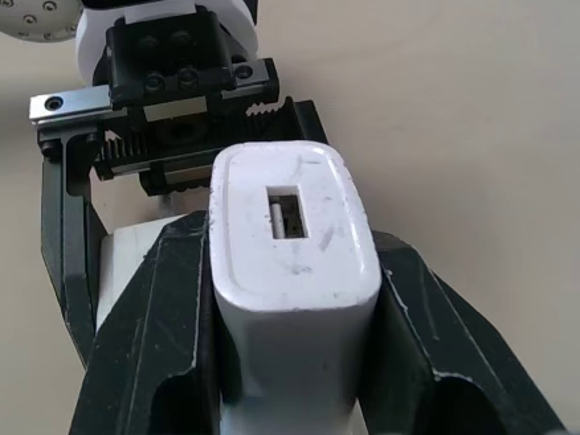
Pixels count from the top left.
The 3D distance between point (412, 251) and point (306, 279) comes to 2 centimetres.
The photo places point (180, 78) at a depth of 15 centimetres.
Of point (70, 200) and point (242, 136), the one with the larger depth is point (242, 136).
The estimated depth of point (306, 279) from the camera is 7 centimetres.
Relative to the camera, point (148, 280) sits at a depth of 7 centimetres.
The distance from point (242, 136) to point (70, 200) is 6 centimetres.
